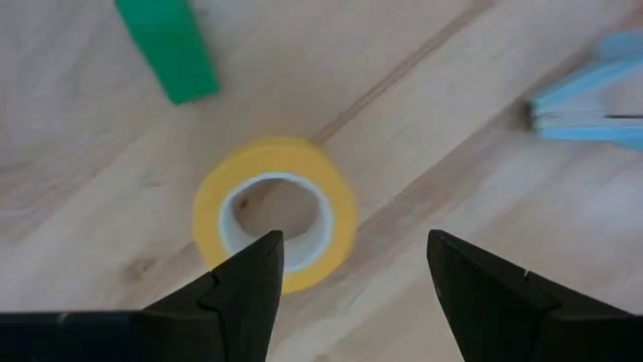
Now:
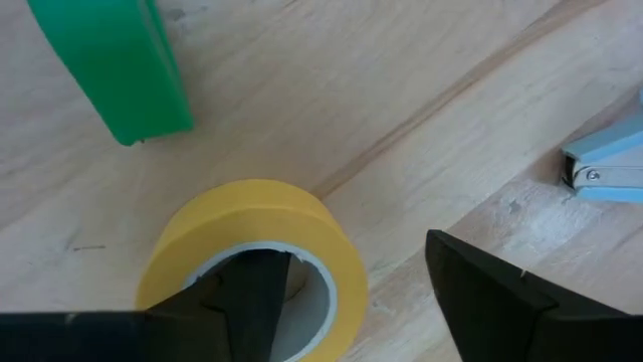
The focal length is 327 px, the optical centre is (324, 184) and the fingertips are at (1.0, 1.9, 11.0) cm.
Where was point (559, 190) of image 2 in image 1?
[525, 135]
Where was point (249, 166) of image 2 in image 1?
[262, 120]
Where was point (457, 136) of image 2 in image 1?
[428, 91]
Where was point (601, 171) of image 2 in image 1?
[557, 113]
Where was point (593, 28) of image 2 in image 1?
out of view
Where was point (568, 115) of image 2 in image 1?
[526, 68]
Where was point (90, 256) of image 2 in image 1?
[157, 191]
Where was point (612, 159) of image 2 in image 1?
[564, 102]
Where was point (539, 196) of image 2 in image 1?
[507, 141]
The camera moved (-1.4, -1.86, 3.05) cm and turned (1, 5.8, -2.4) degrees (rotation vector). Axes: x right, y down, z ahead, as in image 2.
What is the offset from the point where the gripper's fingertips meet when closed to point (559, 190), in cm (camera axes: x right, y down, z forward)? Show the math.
Match in image 1: (525, 135)
Lens distortion: small
Without the rotation = (525, 135) rotated by (-1, -5.8, 2.4) degrees = (483, 151)
Parallax in x = 483 - 559 = -76 px
Pixels from centre = 483 - 324 = 159 px
Depth = (focal length * move right - pixels from centre * move ahead) / parallax = (327 * (-1.4) - 159 * 3.05) / (-76) = (-457.8 - 484.95) / (-76) = -942.75 / (-76) = 12.4 cm
Right of the camera = (x - centre x) * depth / focal length = (559 - 324) * 12.4 / 327 = 8.9 cm
Down from the camera = (y - centre y) * depth / focal length = (190 - 184) * 12.4 / 327 = 0.2 cm
From the fingertips = (right, down, depth) - fingertips = (8.9, 0.2, 12.4) - (1.0, 1.9, 11.0) = (7.9, -1.7, 1.4) cm
If I closed now, would that point be between the fingertips? no
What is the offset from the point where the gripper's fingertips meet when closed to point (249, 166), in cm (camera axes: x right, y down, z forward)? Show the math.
Match in image 1: (262, 120)
Lens distortion: small
Without the rotation = (262, 120) rotated by (-1, -5.8, 2.4) degrees = (230, 121)
Parallax in y = 121 - 166 = -45 px
Pixels from centre = 121 - 184 = -63 px
Depth = (focal length * move down - pixels from centre * move ahead) / parallax = (327 * (-1.86) - (-63) * 3.05) / (-45) = (-608.22 - (-192.15)) / (-45) = -416.07 / (-45) = 9.2 cm
Right of the camera = (x - centre x) * depth / focal length = (249 - 324) * 9.2 / 327 = -2.1 cm
Down from the camera = (y - centre y) * depth / focal length = (166 - 184) * 9.2 / 327 = -0.5 cm
From the fingertips = (right, down, depth) - fingertips = (-2.1, -0.5, 9.2) - (1.0, 1.9, 11.0) = (-3.1, -2.4, -1.8) cm
If I closed now, would that point be between the fingertips? no
